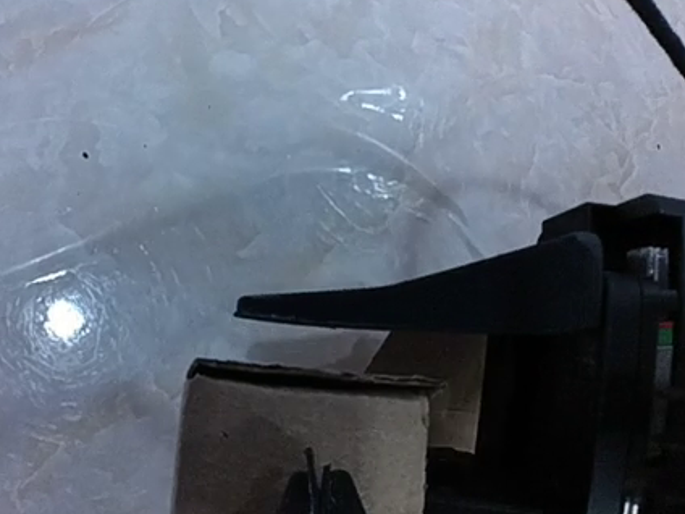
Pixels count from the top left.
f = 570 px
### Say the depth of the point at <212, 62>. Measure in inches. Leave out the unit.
8.4

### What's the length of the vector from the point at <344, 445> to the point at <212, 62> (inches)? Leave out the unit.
6.6

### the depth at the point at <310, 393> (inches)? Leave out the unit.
4.0

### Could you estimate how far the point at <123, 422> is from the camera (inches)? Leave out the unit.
6.9

